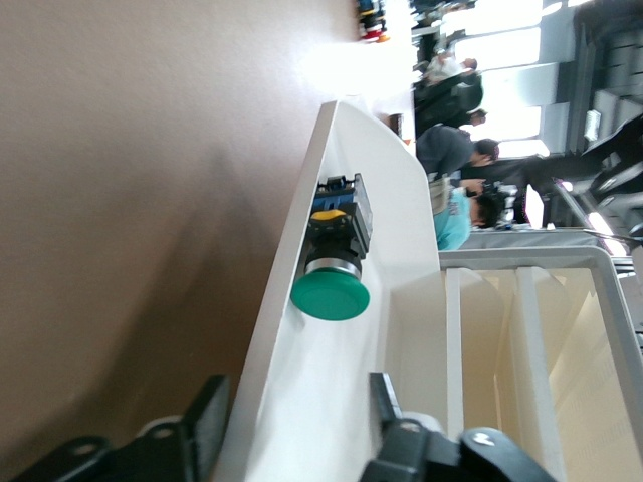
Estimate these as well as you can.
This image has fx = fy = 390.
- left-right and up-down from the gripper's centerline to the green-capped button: right: 1 centimeter and up: 4 centimeters
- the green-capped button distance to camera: 19 centimeters
